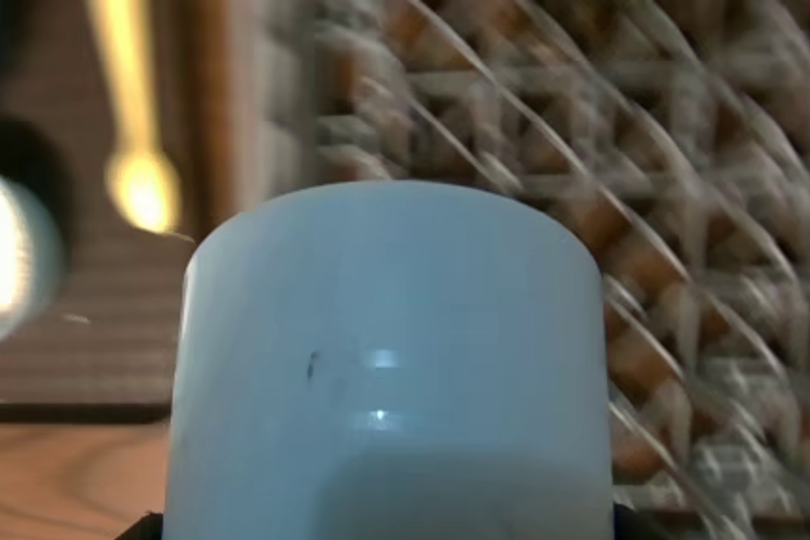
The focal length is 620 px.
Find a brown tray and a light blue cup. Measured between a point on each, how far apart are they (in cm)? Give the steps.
Brown tray: at (82, 366), depth ≈ 40.9 cm
Light blue cup: at (389, 501), depth ≈ 6.9 cm
Difference in the image plane ≈ 19.4 cm
Depth difference = 40.9 - 6.9 = 34.0 cm
Straight-line distance = sqrt(difference in the image plane^2 + depth difference^2) = sqrt(19.4^2 + 34.0^2) = 39.1 cm
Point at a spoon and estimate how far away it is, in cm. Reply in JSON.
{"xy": [141, 173], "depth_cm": 37.4}
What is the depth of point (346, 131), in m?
0.347
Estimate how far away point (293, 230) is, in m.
0.079
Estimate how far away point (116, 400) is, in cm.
40.9
